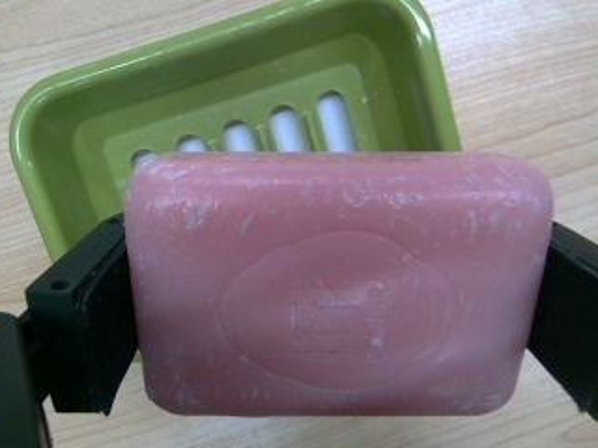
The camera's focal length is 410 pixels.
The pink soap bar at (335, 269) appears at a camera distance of 0.071 meters.
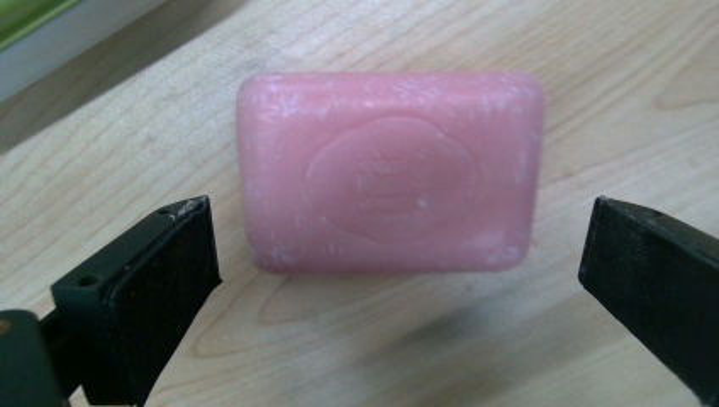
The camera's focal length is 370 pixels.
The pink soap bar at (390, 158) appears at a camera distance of 0.089 meters.
